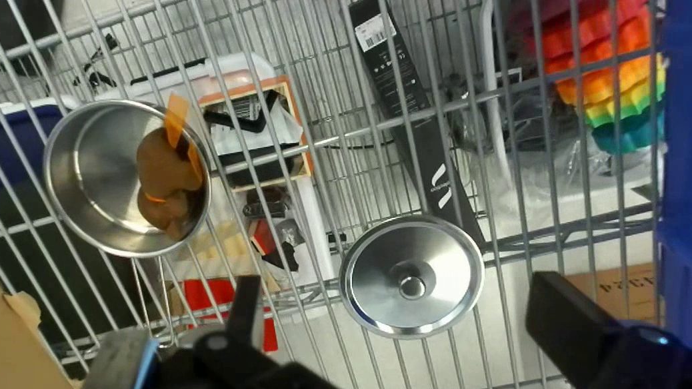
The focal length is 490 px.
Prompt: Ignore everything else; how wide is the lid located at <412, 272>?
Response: 9.7 cm

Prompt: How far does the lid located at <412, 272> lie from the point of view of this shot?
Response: 33.5 cm

